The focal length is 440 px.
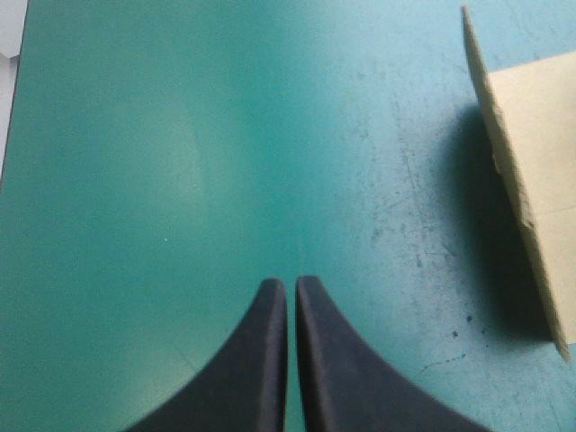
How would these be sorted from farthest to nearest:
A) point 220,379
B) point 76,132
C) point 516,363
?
point 76,132, point 516,363, point 220,379

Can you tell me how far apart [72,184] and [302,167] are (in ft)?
0.618

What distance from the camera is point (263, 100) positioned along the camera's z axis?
347 millimetres

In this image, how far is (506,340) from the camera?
10.45 inches

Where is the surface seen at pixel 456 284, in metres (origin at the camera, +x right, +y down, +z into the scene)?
(0.107, 0.057, 0.281)

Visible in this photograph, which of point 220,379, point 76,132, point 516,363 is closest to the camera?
point 220,379

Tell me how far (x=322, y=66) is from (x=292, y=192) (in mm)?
102

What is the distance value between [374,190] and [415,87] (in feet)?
0.264

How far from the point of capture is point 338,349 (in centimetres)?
8.1

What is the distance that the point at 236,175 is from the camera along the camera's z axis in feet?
1.092

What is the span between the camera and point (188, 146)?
0.350 m

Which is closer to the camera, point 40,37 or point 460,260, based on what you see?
point 460,260

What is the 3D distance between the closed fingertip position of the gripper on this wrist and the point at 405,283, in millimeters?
187

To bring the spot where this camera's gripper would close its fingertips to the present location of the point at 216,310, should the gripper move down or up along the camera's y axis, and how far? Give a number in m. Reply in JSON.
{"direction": "down", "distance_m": 0.048}

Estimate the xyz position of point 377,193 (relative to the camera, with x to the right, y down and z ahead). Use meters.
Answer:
(0.064, 0.000, 0.309)

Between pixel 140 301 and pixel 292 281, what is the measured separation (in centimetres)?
11.1

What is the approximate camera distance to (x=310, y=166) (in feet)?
1.057

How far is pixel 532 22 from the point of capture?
0.313 m

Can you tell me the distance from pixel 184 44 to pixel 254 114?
0.096 metres

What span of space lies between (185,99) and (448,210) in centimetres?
21.8

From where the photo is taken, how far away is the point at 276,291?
0.351 ft

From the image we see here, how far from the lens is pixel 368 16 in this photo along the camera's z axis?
34.6cm

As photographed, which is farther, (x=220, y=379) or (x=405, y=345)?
(x=405, y=345)

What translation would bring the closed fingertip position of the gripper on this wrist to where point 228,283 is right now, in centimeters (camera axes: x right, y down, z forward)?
(-4.1, 3.1, 19.0)

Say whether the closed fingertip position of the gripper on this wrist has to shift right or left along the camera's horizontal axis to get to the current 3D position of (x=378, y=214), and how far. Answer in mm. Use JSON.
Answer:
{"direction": "right", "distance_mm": 63}

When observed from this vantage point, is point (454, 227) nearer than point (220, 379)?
No

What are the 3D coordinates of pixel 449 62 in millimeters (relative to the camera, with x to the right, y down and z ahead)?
(117, -94, 320)
